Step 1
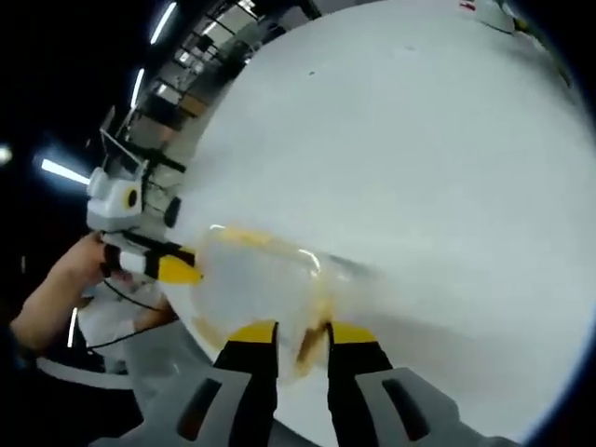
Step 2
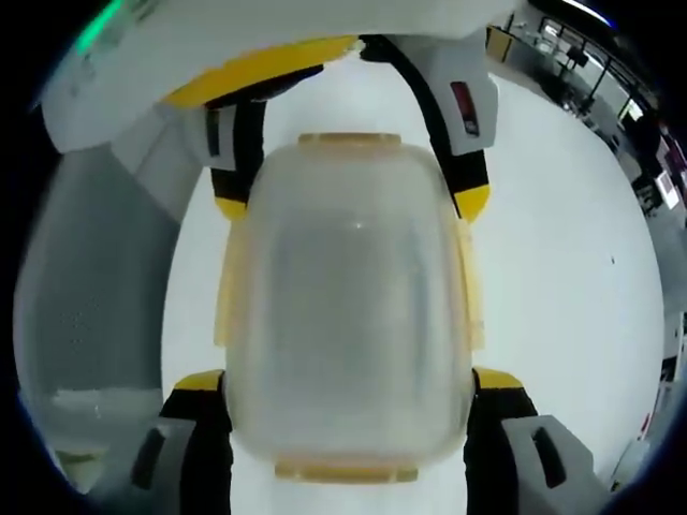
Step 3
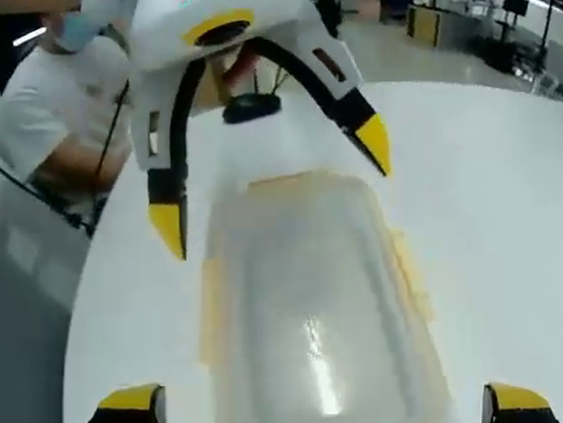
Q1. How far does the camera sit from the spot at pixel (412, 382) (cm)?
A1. 14.7

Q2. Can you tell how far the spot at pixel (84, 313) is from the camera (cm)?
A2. 24.2

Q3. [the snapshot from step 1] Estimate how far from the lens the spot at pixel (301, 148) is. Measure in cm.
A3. 26.7

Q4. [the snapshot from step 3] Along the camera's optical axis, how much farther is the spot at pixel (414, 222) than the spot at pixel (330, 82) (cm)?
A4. 9.4

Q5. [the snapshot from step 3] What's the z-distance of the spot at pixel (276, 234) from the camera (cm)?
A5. 26.2

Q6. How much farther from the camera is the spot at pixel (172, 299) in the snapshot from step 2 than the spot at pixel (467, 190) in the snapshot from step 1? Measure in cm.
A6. 3.5

